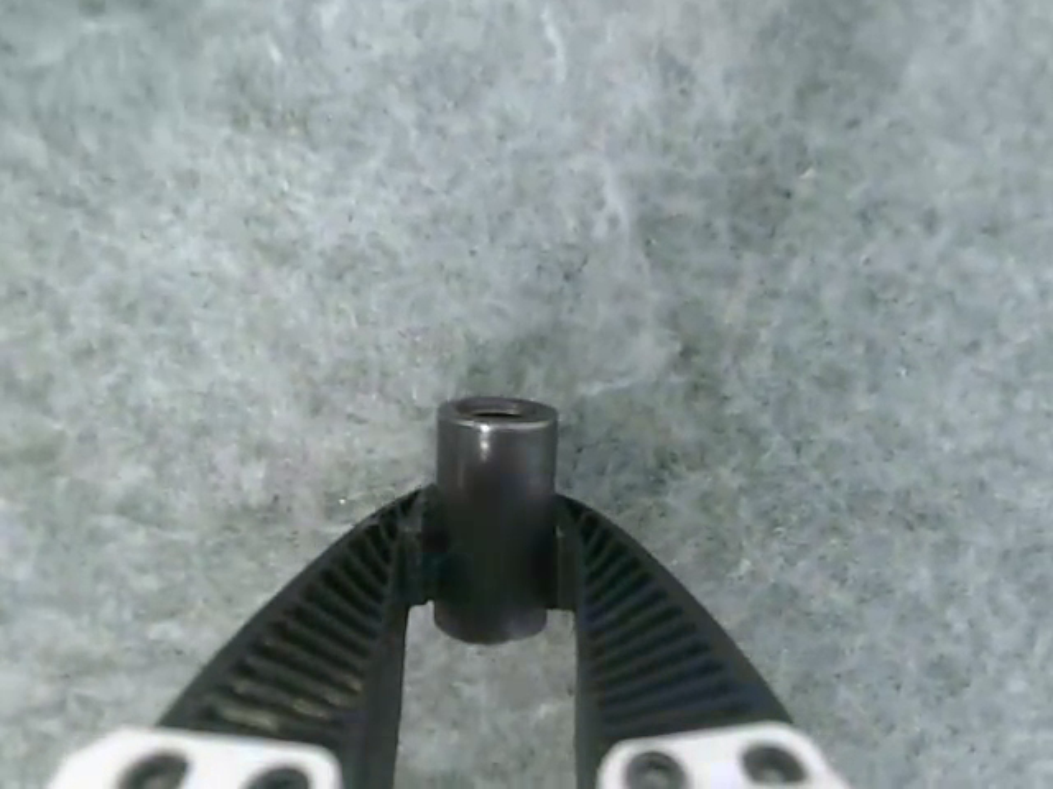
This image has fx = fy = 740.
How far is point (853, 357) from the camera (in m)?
0.139
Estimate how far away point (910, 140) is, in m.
0.136
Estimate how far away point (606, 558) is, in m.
0.111
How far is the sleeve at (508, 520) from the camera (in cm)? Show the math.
Real span ≈ 1.9 cm
Edge pixels: (438, 520), (555, 520)
Span in pixels = 555 − 438 = 117 px
Depth = focal length × real span ÷ span in pixels = 740 × 1.9 ÷ 117 = 12.0 cm
